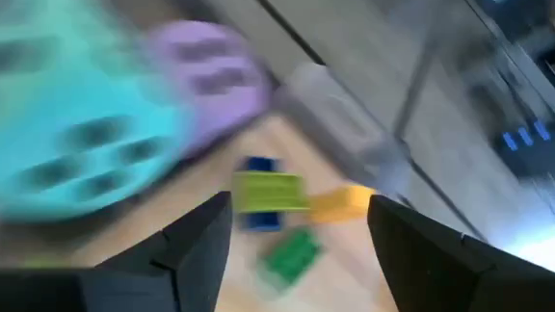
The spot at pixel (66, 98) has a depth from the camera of 112mm.
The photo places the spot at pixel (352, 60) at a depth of 2170mm.
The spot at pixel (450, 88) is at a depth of 2939mm.
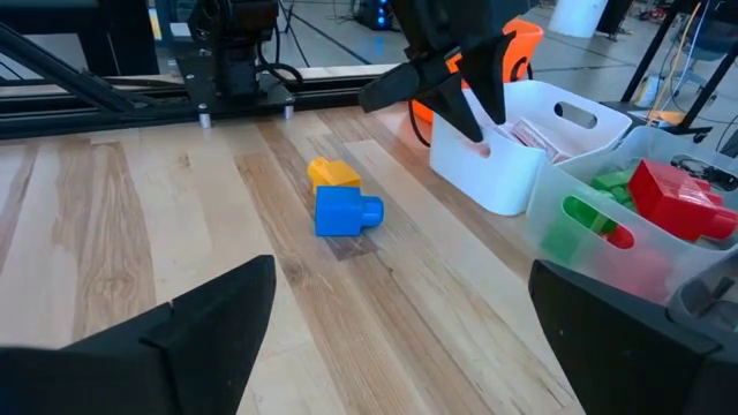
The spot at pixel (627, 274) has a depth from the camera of 273mm.
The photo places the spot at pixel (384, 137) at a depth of 492mm.
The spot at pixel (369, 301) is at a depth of 273mm.
